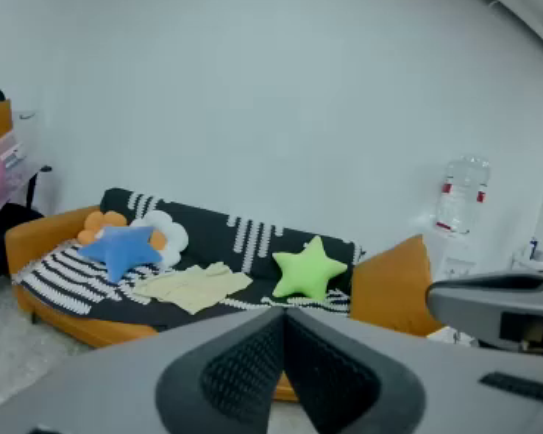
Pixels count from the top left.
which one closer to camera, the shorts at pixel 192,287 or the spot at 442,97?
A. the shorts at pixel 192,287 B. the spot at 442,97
A. the shorts at pixel 192,287

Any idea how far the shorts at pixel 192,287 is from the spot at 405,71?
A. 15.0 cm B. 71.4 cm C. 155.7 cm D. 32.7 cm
C. 155.7 cm

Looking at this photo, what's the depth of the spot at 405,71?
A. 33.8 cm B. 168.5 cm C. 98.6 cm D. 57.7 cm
C. 98.6 cm

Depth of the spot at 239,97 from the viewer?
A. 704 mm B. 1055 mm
B. 1055 mm

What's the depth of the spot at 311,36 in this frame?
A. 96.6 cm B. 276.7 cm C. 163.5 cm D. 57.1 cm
A. 96.6 cm

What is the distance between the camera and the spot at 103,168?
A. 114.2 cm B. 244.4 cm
A. 114.2 cm

